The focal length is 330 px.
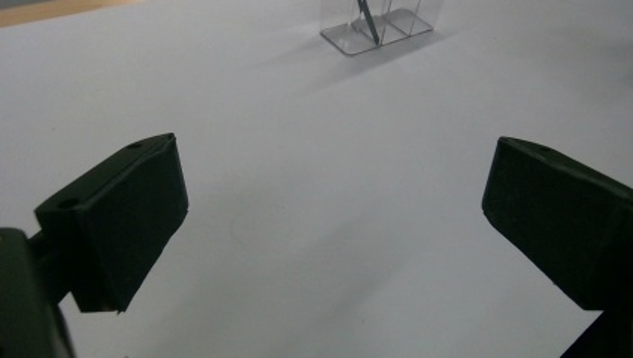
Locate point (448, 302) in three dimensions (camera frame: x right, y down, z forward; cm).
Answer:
(7.5, 7.0, 18.4)

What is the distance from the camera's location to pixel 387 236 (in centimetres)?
20.8

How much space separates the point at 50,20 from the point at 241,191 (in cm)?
32.3

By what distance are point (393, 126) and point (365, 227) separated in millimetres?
103

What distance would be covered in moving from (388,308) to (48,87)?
329 millimetres

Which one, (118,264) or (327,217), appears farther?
(327,217)

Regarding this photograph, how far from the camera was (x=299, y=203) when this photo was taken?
22.0cm

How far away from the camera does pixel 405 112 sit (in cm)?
28.4

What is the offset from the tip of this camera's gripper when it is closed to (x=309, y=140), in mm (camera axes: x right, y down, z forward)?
(-10, -26, 149)

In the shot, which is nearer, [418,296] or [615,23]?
[418,296]

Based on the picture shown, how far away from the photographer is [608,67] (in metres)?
0.344

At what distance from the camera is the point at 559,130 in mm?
280

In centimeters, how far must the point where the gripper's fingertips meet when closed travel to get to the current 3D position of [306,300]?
10.3

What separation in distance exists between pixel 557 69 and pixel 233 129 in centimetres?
33.9

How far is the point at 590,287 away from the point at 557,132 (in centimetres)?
27.2

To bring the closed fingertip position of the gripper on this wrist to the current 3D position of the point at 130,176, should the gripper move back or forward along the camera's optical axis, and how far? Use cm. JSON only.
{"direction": "back", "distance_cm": 3.9}

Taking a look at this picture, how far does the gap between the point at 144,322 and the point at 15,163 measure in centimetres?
16.2

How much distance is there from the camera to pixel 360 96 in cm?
29.5

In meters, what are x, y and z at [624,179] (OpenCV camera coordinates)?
(0.238, 0.000, 0.248)

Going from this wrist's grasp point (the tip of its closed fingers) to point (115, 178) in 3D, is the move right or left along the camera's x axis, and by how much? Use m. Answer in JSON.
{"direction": "left", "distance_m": 0.045}

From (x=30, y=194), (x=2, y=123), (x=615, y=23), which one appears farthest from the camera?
(x=615, y=23)

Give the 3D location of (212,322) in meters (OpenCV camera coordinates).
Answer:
(-0.055, 0.076, 0.170)

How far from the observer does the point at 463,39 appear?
36.7cm

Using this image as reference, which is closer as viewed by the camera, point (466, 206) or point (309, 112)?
point (466, 206)

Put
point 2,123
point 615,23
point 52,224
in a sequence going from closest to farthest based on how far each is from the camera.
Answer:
point 52,224 < point 2,123 < point 615,23

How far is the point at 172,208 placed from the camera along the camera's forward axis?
0.273ft

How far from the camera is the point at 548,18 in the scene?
0.407 m
